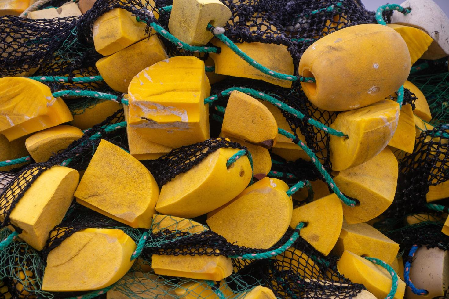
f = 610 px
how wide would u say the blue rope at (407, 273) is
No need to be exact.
1 centimeter.
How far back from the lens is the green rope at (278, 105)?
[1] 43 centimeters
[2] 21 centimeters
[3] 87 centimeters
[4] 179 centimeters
3
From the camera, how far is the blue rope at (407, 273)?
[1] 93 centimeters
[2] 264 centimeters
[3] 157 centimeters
1
